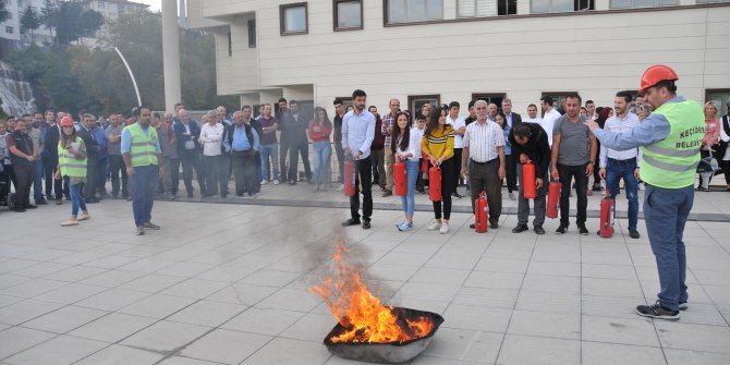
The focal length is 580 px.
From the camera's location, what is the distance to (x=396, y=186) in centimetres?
876

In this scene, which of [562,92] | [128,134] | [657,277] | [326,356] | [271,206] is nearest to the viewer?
[326,356]

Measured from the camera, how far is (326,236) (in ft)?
27.5

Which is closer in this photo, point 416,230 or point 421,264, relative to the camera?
point 421,264

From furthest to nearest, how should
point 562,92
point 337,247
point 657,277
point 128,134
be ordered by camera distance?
point 562,92 → point 128,134 → point 337,247 → point 657,277

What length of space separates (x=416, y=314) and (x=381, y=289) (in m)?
1.41

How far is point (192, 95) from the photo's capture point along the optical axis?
46469mm

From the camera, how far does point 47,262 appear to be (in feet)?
24.1

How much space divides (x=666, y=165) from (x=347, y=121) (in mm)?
5162

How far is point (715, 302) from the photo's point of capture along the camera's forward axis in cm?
518

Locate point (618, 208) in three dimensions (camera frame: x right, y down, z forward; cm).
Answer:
(443, 46, 1009)

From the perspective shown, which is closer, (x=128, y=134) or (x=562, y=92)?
(x=128, y=134)

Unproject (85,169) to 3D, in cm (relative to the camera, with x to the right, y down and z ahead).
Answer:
(-488, -23, 1007)

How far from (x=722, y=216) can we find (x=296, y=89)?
15.9 metres

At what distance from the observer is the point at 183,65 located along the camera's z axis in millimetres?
45812

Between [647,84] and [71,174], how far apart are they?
8987 millimetres

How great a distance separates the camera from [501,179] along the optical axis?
8.67 m

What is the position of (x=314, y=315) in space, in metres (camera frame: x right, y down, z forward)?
(-0.45, 1.17, 5.07)

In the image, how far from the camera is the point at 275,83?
2153 centimetres

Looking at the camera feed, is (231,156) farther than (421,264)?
Yes

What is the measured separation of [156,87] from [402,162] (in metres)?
43.9

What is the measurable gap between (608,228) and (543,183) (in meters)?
1.06

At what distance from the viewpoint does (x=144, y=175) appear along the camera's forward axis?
912cm
